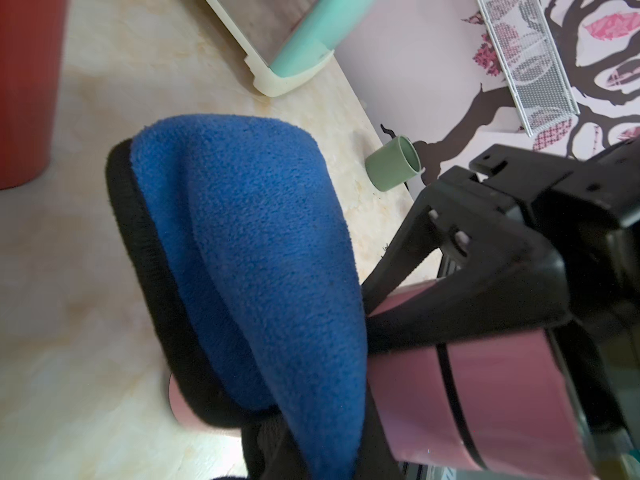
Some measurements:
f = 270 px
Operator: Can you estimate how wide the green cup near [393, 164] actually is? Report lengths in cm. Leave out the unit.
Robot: 7.5
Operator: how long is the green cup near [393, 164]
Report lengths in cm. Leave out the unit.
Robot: 10.8
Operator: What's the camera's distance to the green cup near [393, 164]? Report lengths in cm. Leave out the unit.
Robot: 49.2
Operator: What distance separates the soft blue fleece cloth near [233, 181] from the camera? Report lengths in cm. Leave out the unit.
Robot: 7.8
